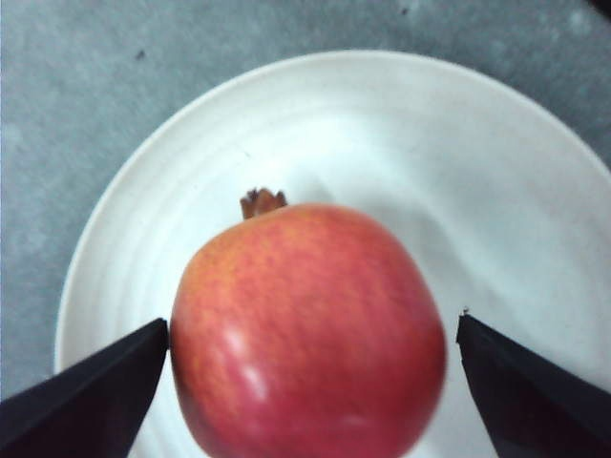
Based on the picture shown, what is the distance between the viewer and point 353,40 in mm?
188

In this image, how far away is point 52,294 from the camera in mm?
188

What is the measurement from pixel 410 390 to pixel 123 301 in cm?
12.5

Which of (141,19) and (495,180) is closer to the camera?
(495,180)

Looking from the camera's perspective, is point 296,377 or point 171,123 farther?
point 171,123

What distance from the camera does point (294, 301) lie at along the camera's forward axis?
0.309 feet

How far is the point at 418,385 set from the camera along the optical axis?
0.313 ft

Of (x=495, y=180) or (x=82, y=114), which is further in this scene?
(x=82, y=114)

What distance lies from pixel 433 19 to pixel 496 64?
33mm

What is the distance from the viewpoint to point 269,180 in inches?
7.13

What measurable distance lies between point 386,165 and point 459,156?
0.028 m

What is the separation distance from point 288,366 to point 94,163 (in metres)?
0.155

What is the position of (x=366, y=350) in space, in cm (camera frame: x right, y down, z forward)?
(1.1, 2.6, 9.1)

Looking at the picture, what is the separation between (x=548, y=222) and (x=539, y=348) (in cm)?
4.6

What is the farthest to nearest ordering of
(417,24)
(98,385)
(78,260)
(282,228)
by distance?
(417,24)
(78,260)
(282,228)
(98,385)

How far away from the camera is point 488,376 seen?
10.3 cm

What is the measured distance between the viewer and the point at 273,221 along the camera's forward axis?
0.111 meters

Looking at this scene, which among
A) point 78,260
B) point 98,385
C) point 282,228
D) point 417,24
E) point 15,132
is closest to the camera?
point 98,385

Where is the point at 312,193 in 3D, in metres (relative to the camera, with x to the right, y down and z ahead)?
(0.000, -0.014, 0.179)

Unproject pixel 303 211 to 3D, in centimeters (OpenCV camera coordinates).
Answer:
(-0.3, -0.4, 11.3)

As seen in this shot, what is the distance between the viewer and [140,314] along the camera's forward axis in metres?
0.177

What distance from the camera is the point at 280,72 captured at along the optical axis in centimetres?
16.4

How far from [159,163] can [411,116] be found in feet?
0.328
